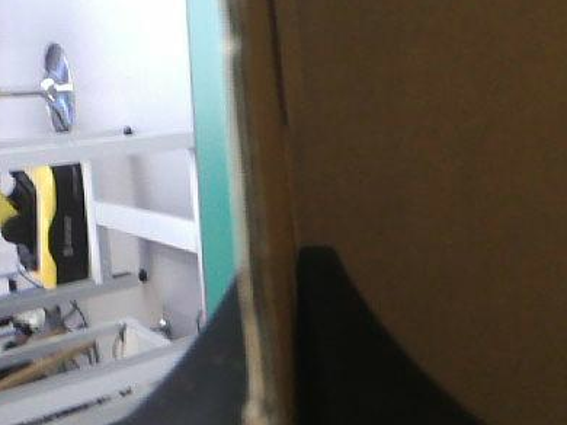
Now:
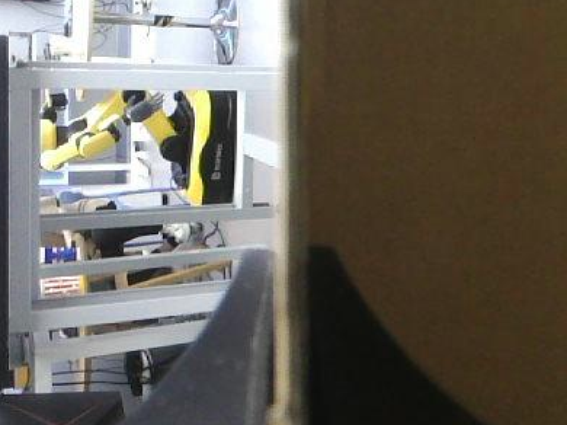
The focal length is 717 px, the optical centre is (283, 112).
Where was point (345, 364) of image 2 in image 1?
on the gripper
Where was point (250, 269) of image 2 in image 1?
on the gripper
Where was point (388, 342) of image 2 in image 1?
on the gripper
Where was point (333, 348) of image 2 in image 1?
on the gripper
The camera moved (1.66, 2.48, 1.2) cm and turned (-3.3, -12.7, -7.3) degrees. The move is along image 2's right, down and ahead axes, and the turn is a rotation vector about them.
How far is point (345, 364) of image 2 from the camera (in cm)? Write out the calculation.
Match in image 1: it moves with the camera, so can't triangulate
Depth by eye ≈ 8.1 cm
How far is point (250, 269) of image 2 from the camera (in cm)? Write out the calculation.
Match in image 1: it moves with the camera, so can't triangulate
Depth by eye ≈ 10.7 cm
